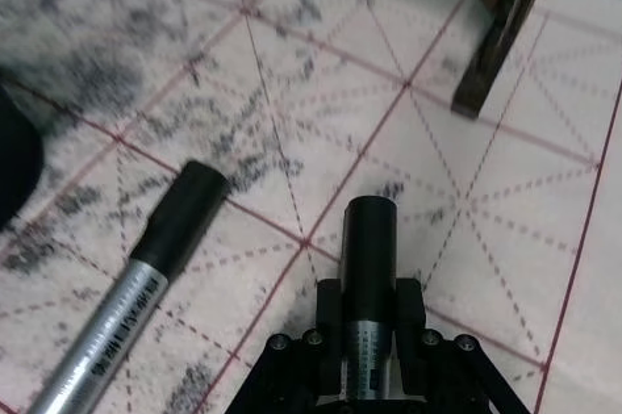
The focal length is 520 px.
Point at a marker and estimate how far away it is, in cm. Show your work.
Location: (179, 222)
Edges: (101, 302), (142, 328)
Apparent size = sqrt((142 - 101)**2 + (328 - 302)**2) = 49 px
Physical size ~ 1.7 cm
Depth = focal length * physical size / apparent size = 520 * 1.7 / 49 = 18.0 cm
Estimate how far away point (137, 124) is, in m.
0.242
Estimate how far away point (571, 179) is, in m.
0.236
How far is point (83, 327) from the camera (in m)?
0.174
